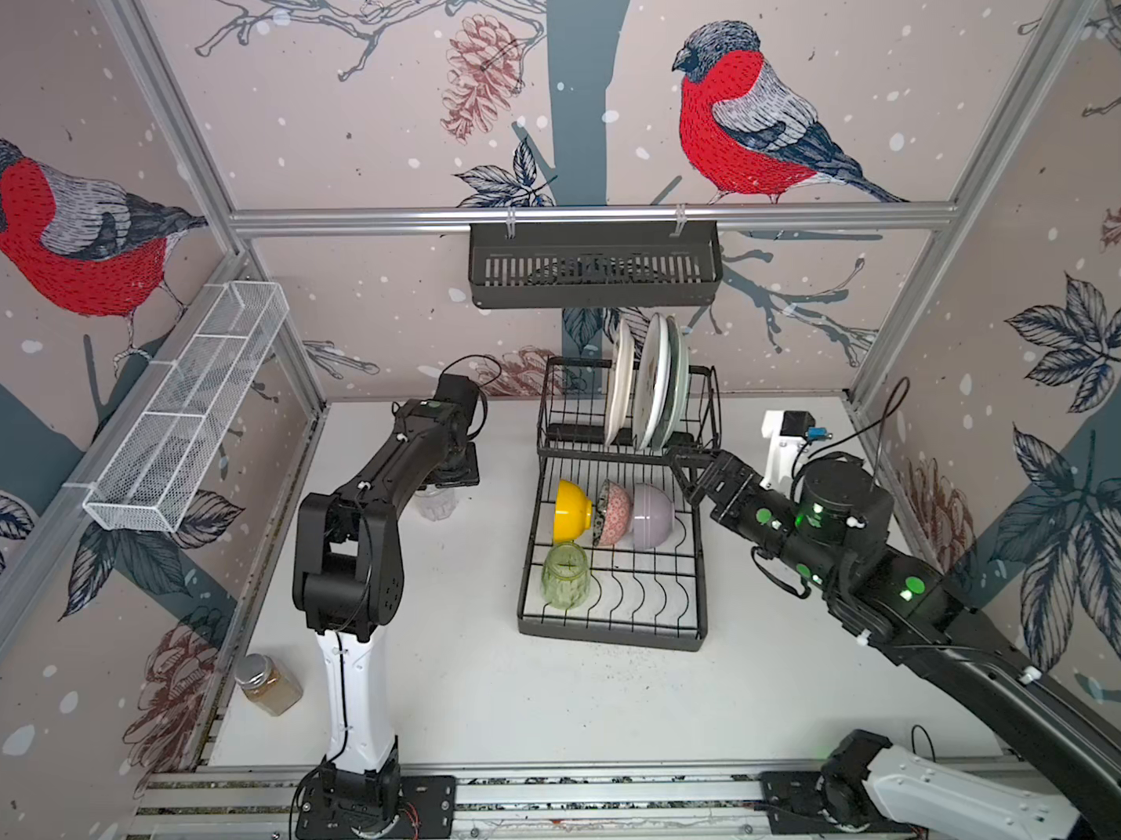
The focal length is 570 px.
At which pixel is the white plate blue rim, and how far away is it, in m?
(654, 387), 0.746 m
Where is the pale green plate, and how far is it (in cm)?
(679, 356), 75.4 cm
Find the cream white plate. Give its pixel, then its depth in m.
(620, 381), 0.758 m
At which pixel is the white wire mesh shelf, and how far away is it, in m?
(194, 398), 0.808 m
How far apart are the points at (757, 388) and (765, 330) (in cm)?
15.6
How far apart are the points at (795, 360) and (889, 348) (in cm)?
17.8
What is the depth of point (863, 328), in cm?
114.7
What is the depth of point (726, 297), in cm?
107.8
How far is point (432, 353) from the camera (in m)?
1.191
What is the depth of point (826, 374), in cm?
120.7
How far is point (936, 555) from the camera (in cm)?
102.9
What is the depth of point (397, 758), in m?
0.699
